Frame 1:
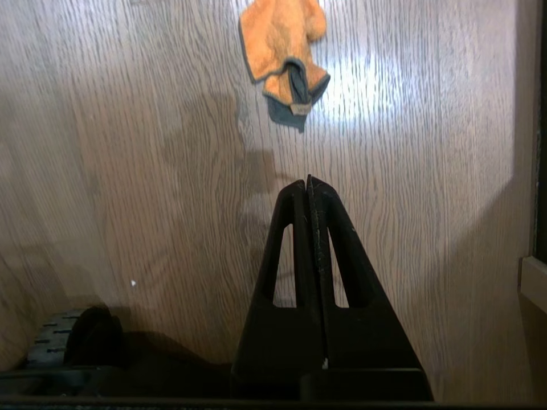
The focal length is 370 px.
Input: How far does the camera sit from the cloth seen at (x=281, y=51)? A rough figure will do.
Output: Close to 42 centimetres.
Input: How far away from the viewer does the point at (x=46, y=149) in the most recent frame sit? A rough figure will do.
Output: Roughly 51 centimetres.
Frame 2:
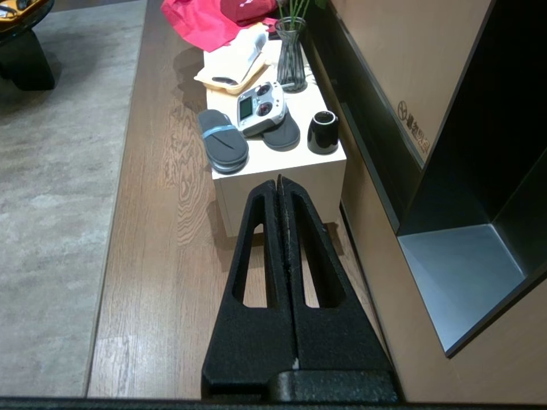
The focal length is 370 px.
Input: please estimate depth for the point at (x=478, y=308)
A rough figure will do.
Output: About 78 centimetres from the camera.
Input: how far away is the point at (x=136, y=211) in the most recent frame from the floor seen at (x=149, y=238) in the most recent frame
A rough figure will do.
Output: roughly 15 centimetres
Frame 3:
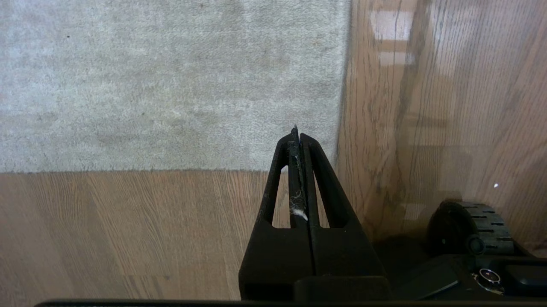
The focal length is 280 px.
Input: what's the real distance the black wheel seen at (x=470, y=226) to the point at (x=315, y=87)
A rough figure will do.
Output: 34 centimetres or so.
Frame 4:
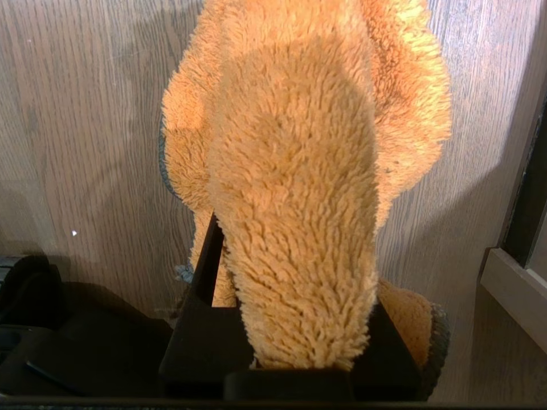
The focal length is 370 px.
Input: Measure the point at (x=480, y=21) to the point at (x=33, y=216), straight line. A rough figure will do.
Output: Around 60 centimetres, point to point.
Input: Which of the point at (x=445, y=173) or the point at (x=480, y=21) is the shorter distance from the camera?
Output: The closer one is the point at (x=480, y=21).
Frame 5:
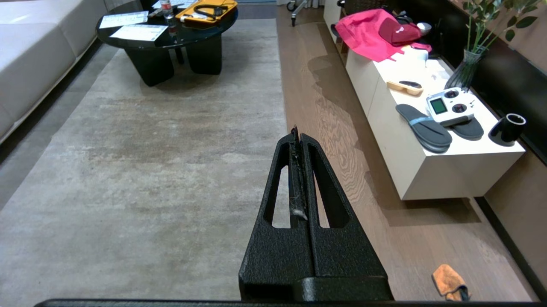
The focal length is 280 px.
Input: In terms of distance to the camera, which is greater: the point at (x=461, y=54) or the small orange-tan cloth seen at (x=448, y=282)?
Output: The point at (x=461, y=54) is further away.
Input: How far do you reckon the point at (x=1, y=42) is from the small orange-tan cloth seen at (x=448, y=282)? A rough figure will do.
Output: Roughly 266 centimetres in a straight line.
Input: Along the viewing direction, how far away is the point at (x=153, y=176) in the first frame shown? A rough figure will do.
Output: Somewhere near 51 centimetres.
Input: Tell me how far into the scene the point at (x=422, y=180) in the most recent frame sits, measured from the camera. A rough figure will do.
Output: Its depth is about 111 centimetres.
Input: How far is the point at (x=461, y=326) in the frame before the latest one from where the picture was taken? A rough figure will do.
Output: 59 centimetres, roughly.
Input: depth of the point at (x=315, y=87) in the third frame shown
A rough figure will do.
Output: Depth: 44 centimetres.
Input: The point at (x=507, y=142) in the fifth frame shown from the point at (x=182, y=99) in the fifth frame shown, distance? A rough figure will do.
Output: Best guess: 177 centimetres.
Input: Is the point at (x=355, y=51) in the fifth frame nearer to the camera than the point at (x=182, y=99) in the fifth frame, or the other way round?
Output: I'd say the point at (x=355, y=51) in the fifth frame.
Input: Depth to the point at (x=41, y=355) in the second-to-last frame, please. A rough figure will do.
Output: Its depth is about 32 centimetres.
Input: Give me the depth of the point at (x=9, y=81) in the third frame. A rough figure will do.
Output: 46 centimetres from the camera.
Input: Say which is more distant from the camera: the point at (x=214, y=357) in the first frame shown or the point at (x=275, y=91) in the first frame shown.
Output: The point at (x=214, y=357) in the first frame shown, by depth.
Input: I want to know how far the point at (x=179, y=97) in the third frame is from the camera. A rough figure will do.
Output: Depth: 45 centimetres.
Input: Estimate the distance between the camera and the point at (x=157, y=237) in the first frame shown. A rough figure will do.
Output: Depth: 54 centimetres.
